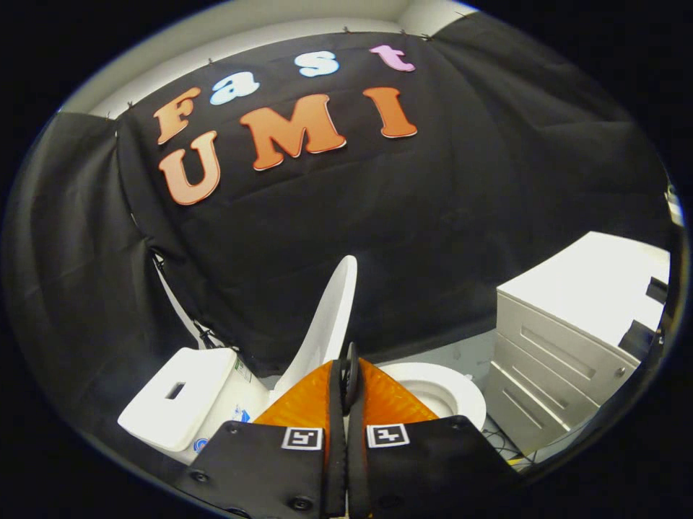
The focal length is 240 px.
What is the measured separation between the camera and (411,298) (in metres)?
1.067

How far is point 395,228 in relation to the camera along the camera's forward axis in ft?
3.116

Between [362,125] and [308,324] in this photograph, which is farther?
[308,324]

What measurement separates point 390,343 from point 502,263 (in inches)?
29.89

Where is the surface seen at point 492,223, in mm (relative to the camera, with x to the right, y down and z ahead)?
(688, -200, 954)

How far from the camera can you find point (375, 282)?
1031 mm

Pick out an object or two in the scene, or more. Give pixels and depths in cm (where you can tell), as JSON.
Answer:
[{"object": "seat", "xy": [444, 393]}, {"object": "lid", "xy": [328, 321]}, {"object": "grey floor", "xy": [462, 353], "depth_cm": 100.5}, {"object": "white drawer cabinet", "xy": [559, 346]}, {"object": "white tank", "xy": [185, 404], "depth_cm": 25.7}]

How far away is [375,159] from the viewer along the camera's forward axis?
859 mm

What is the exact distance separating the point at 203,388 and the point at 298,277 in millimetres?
734

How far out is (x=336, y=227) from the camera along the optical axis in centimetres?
94.2

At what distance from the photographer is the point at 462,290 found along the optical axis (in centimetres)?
105.9

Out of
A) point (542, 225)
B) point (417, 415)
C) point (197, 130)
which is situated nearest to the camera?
point (417, 415)

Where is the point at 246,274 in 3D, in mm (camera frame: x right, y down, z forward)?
(-464, 76, 1028)

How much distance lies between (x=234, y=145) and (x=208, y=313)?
1008mm

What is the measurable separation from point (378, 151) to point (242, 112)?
625 mm

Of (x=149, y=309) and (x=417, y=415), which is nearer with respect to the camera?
(x=417, y=415)

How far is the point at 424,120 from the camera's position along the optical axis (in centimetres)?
80.5

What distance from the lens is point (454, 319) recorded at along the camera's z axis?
1.114 m
